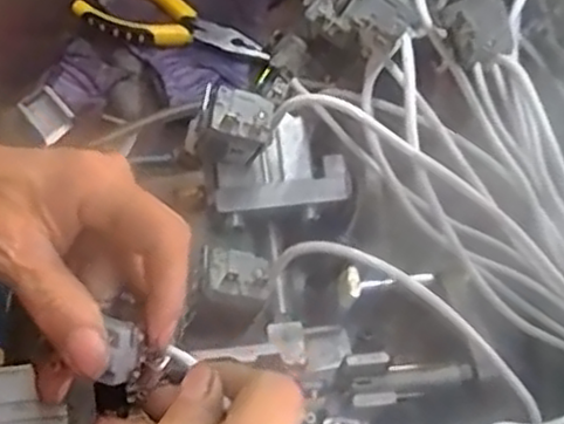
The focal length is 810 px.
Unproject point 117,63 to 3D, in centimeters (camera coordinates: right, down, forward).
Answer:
(-11.5, -10.3, 55.7)

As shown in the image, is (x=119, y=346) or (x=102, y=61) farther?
(x=102, y=61)

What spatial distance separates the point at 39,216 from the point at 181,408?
94mm

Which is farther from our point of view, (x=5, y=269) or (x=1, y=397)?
(x=1, y=397)

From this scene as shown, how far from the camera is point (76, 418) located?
15.58 inches

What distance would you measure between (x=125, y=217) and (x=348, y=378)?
0.162m

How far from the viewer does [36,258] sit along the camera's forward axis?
0.302 metres

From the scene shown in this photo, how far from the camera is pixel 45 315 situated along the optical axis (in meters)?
0.298

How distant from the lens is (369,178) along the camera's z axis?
1.525 feet

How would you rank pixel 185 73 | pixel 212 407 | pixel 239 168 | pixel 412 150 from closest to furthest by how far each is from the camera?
pixel 212 407
pixel 412 150
pixel 239 168
pixel 185 73

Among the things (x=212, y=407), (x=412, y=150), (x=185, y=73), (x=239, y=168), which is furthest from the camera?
(x=185, y=73)

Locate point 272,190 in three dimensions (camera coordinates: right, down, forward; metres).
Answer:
(-0.006, -0.011, 0.432)

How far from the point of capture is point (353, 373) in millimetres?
412

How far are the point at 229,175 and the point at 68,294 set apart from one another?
0.154 m

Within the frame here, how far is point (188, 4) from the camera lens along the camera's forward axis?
0.571 meters

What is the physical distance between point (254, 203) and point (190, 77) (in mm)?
155

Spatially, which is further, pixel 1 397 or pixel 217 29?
pixel 217 29

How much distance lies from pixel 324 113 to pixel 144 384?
7.91 inches

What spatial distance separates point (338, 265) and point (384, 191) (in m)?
0.051

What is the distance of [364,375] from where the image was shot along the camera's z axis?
16.19 inches

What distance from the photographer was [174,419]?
11.12 inches

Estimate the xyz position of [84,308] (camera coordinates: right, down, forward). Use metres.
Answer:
(-0.075, 0.037, 0.298)

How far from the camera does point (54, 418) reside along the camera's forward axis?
1.302 feet
